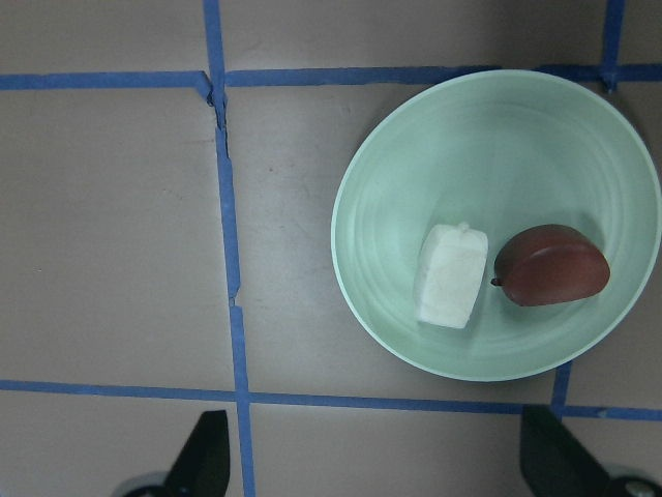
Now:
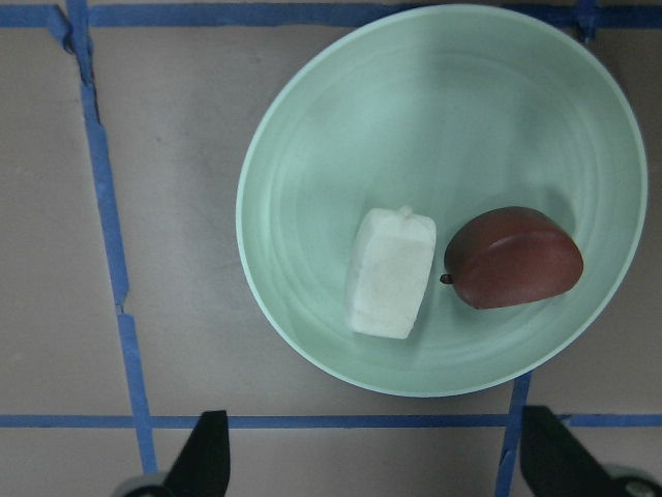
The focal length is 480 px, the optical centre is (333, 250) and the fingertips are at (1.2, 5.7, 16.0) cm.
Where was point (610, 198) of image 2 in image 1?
[633, 218]
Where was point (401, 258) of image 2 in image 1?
[460, 262]
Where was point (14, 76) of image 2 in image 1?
[168, 122]
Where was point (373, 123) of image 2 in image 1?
[438, 157]
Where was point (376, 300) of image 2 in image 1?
[440, 296]
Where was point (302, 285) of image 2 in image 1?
[377, 285]
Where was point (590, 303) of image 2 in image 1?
[618, 306]
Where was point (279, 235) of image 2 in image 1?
[361, 245]
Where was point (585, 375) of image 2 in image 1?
[619, 371]
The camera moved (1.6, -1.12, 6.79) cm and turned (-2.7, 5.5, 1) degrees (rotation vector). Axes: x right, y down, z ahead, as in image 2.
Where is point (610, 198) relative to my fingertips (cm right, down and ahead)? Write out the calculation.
Match in image 1: (633, 218)
Lens distortion: small
Corrected for the turn = (633, 218) rotated by (2.7, -5.5, -1) degrees = (573, 193)
Parallax in x = 573 - 610 = -37 px
Pixels from centre = 573 - 333 = 240 px
Depth = (focal length * move right - pixels from centre * move ahead) / parallax = (480 * 1.6 - 240 * 6.79) / (-37) = (768 - 1629.6) / (-37) = -861.6 / (-37) = 23.3 cm
Right of the camera = (x - centre x) * depth / focal length = (610 - 333) * 23.3 / 480 = 13.4 cm
Down from the camera = (y - centre y) * depth / focal length = (198 - 250) * 23.3 / 480 = -2.5 cm
Offset = (right, down, depth) - fingertips = (13.4, -2.5, 23.3) - (1.2, 5.7, 16.0) = (12.2, -8.2, 7.3) cm
Between the fingers? no
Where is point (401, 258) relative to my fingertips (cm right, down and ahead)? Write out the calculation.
Match in image 1: (460, 262)
Lens distortion: small
Corrected for the turn = (460, 262) rotated by (2.7, -5.5, -1) degrees = (412, 238)
Parallax in y = 238 - 258 = -20 px
Pixels from centre = 238 - 250 = -12 px
Depth = (focal length * move down - pixels from centre * move ahead) / parallax = (480 * (-1.12) - (-12) * 6.79) / (-20) = (-537.6 - (-81.48)) / (-20) = -456.12 / (-20) = 22.8 cm
Right of the camera = (x - centre x) * depth / focal length = (401 - 333) * 22.8 / 480 = 3.2 cm
Down from the camera = (y - centre y) * depth / focal length = (258 - 250) * 22.8 / 480 = 0.4 cm
Offset = (right, down, depth) - fingertips = (3.2, 0.4, 22.8) - (1.2, 5.7, 16.0) = (2.0, -5.3, 6.8) cm
Between the fingers? no
